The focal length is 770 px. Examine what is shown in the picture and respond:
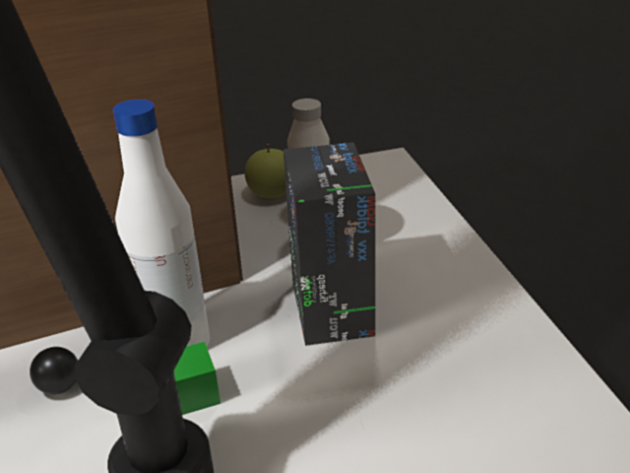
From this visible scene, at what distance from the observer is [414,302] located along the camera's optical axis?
74.2 centimetres

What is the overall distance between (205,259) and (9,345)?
192mm

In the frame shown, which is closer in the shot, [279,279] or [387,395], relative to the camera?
[387,395]

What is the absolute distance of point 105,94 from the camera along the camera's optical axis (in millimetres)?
631

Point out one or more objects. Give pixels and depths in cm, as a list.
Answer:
- bottle (157, 217): 60.8 cm
- block (196, 379): 61.9 cm
- box (331, 241): 63.8 cm
- ball (53, 370): 63.7 cm

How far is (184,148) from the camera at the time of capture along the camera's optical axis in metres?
0.682

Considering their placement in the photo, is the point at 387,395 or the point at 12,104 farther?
the point at 387,395

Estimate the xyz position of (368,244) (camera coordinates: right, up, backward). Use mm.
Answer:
(45, -7, -645)

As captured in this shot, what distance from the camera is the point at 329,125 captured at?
9.087 feet

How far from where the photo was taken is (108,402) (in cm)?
49.3

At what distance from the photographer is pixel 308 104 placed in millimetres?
810

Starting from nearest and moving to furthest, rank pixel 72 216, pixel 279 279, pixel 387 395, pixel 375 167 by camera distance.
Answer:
pixel 72 216, pixel 387 395, pixel 279 279, pixel 375 167

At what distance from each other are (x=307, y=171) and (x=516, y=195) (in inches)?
69.57

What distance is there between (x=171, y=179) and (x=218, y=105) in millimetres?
93

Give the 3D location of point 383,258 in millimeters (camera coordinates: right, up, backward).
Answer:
(72, -23, -806)

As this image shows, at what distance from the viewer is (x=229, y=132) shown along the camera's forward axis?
9.031 ft

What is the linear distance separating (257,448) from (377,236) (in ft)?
1.028

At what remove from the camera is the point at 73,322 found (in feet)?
2.387
